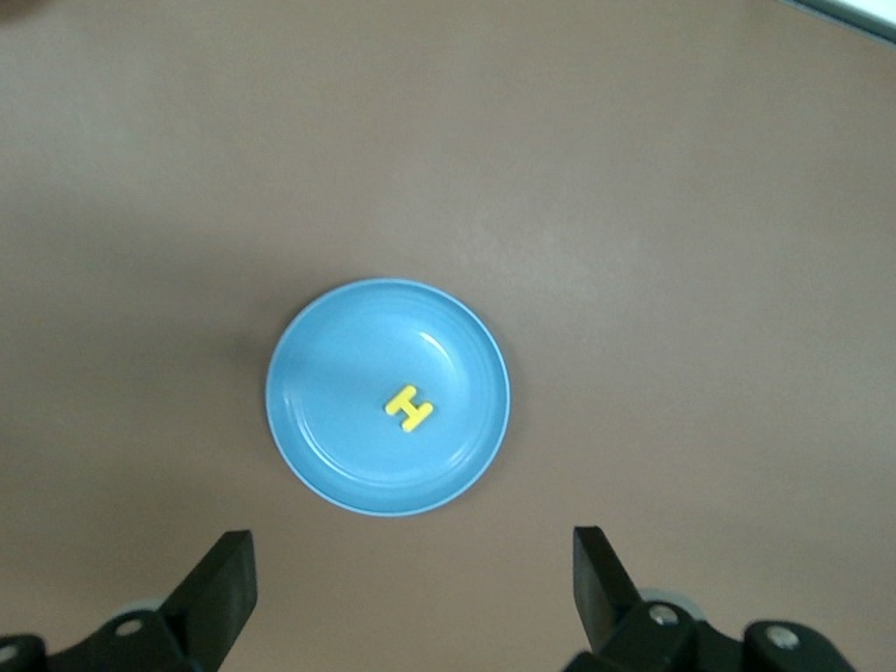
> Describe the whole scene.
A round blue plate sits on a plain brownish-grey surface, with a small yellow H-shaped piece lying on it. Two black gripper fingers reach in from the bottom corners, spread apart and holding nothing. A bright strip with a dark edge shows in the top right corner.
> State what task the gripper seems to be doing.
It seems to be either picking up a small letter-shaped piece from a plate or having just placed it there, though a single photo can't show which.
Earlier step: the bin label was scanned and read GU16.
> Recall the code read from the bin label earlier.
GU16
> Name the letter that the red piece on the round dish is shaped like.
The piece is yellow rather than red, and it is shaped like an H.
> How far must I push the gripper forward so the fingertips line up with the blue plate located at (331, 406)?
Looking down the gripper's axis, the fingertips are behind the blue plate located at (331, 406) by 28.8 cm.
